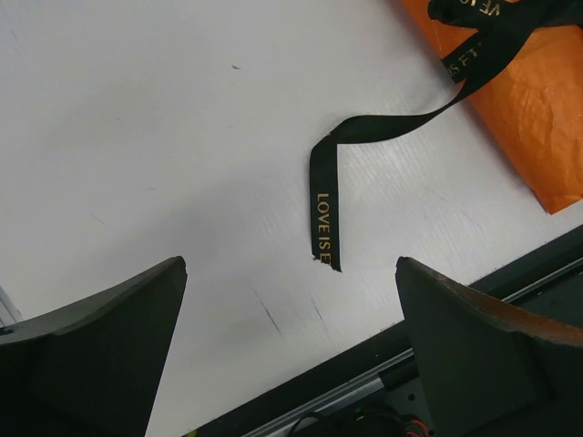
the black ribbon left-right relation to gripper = right
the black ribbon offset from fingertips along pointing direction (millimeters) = 176
